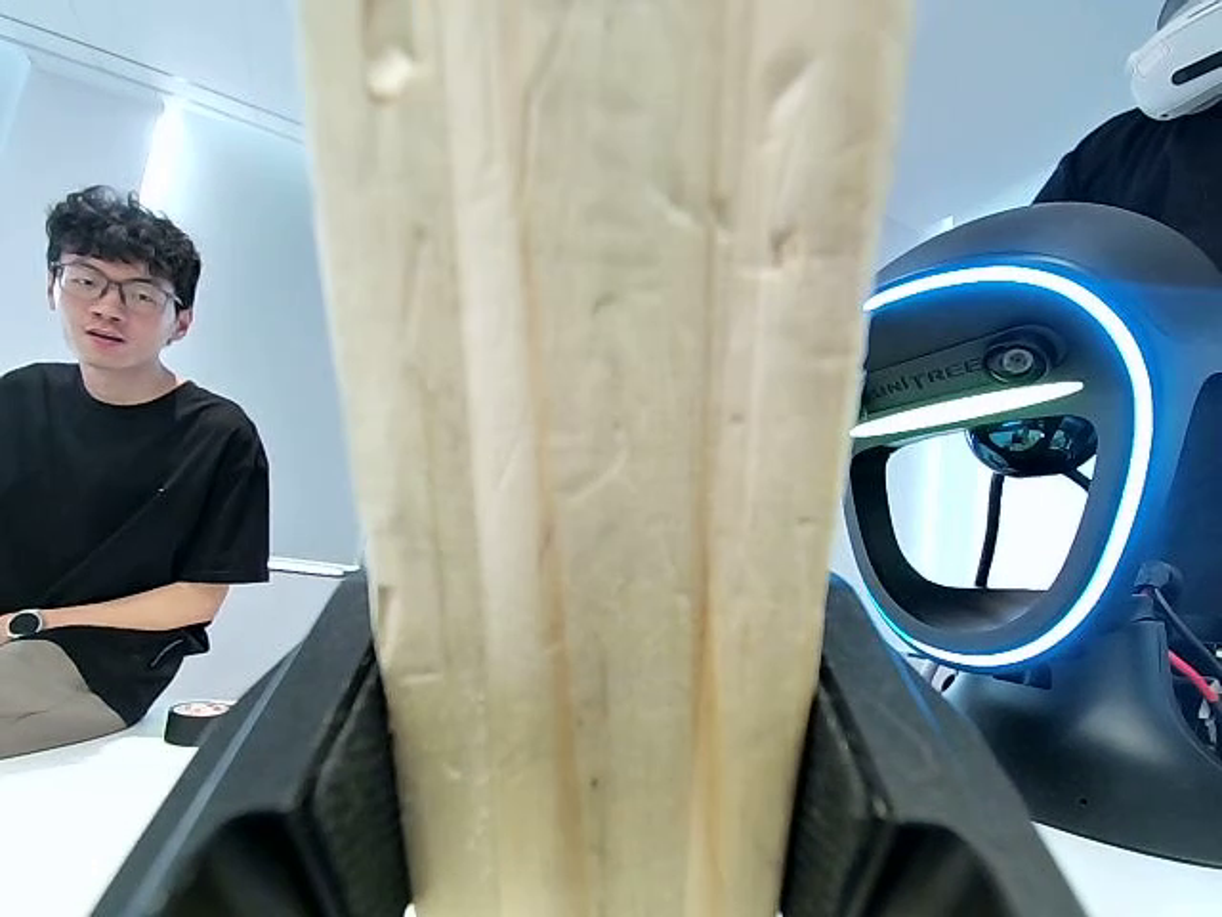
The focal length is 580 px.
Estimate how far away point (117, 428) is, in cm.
98.4
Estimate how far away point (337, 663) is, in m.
0.06
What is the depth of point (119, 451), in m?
0.98
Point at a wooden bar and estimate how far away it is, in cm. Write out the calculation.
Position in the image: (663, 411)
Opposite edges: (354, 458), (842, 458)
Span in the image = 842 - 354 = 488 px
True span ≈ 4.8 cm
Depth = focal length × true span / span in the image = 580 × 4.8 / 488 = 5.7 cm
